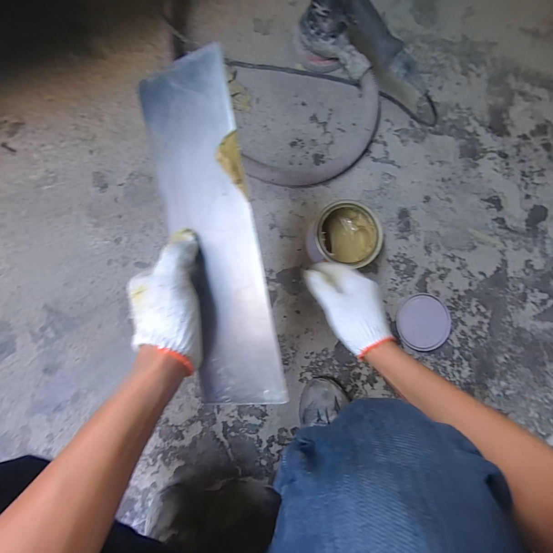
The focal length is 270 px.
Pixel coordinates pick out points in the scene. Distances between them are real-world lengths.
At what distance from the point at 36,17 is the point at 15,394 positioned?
0.720 m

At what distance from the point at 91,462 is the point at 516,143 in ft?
3.225

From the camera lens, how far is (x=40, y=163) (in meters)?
0.569

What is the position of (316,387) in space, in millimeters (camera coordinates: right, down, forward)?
(80, 224, 551)

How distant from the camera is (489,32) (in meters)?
0.684

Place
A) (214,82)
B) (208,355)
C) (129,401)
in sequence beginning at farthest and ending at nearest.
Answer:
(208,355), (214,82), (129,401)

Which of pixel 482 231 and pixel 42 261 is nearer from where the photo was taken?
pixel 42 261

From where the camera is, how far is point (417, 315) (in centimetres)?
61.5

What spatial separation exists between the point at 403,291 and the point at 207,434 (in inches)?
20.43

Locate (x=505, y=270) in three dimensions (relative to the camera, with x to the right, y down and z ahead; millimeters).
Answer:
(541, -15, 646)

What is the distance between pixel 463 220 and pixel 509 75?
0.398 m

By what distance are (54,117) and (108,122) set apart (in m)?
0.105

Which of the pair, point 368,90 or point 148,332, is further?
point 368,90

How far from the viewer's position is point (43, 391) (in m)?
0.537

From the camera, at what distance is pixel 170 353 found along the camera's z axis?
0.239 meters

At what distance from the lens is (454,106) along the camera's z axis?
0.667m

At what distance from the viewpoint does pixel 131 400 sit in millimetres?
223

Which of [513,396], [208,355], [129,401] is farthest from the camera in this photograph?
[513,396]

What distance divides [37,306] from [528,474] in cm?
78.4

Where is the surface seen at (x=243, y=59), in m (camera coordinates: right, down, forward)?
(-0.073, -0.488, 0.614)

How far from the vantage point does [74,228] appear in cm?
56.8

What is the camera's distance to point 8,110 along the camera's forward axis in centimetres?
57.4

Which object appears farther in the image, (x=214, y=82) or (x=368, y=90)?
(x=368, y=90)
